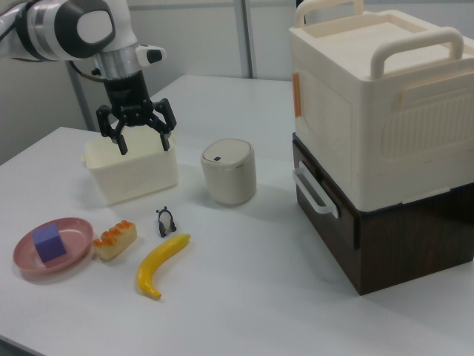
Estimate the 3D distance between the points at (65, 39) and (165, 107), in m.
0.229
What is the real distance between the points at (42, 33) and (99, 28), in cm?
8.5
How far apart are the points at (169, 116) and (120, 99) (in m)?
0.099
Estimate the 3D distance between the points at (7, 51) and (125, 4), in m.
0.209
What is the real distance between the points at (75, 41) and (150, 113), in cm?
21.4
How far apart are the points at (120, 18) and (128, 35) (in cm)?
3.3
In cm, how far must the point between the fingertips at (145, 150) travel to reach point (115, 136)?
6.5
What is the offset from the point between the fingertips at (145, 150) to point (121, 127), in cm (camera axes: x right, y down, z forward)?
-4.0, -4.4, -4.2
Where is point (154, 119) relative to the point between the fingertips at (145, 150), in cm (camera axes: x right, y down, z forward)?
2.5, -6.0, -3.4
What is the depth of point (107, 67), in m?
0.795
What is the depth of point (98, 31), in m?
0.715
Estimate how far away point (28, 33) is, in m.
0.706
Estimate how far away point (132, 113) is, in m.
0.871
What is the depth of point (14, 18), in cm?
71.8
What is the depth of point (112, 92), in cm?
82.9
